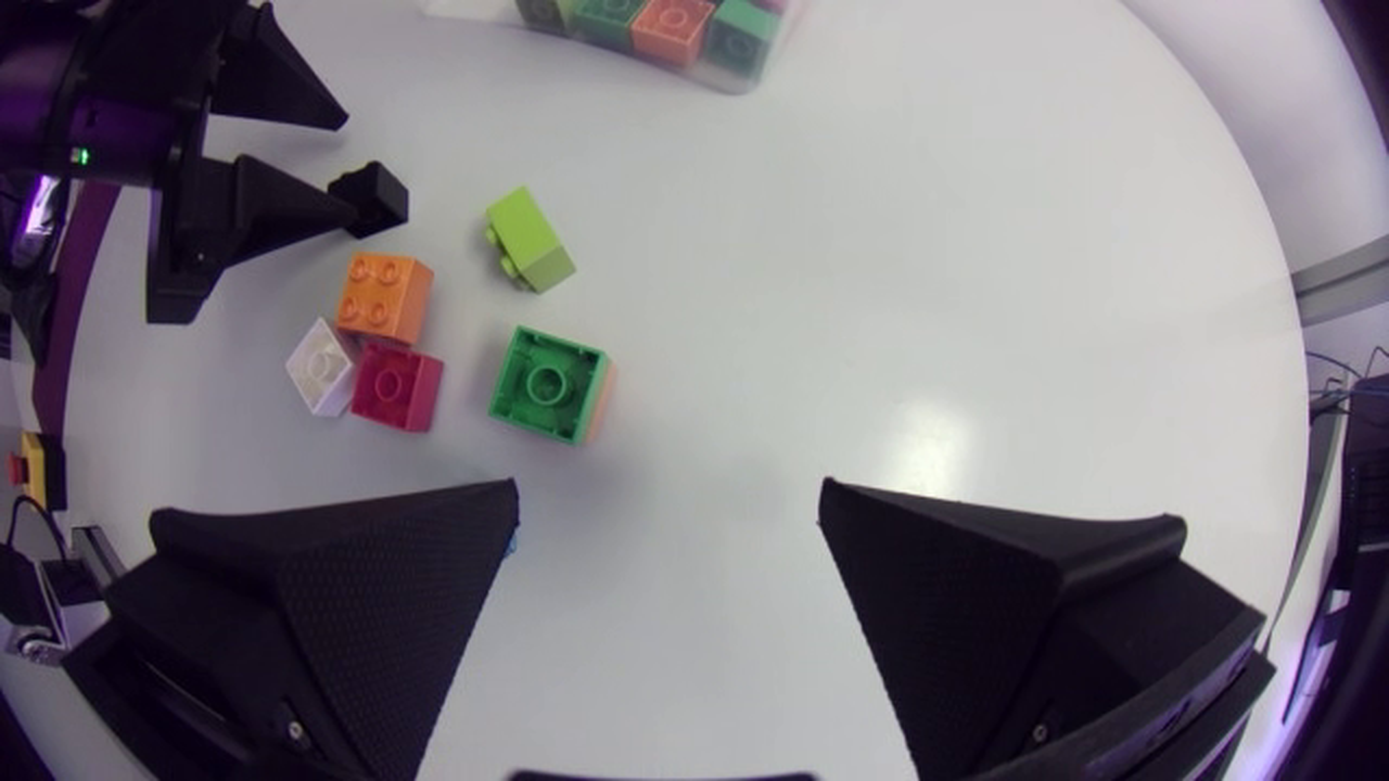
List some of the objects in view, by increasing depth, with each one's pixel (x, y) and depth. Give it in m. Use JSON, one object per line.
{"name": "orange toy block", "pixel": [383, 296], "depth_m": 0.163}
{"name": "green toy block", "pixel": [545, 385], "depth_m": 0.164}
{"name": "green toy block", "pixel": [530, 252], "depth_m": 0.173}
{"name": "white toy block", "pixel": [324, 367], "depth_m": 0.178}
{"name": "green toy block", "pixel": [741, 40], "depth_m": 0.180}
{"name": "red toy block", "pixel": [393, 387], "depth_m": 0.184}
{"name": "black toy block", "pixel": [380, 200], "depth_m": 0.185}
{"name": "clear plastic container", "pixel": [728, 46], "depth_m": 0.186}
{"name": "orange toy block", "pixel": [673, 31], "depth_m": 0.186}

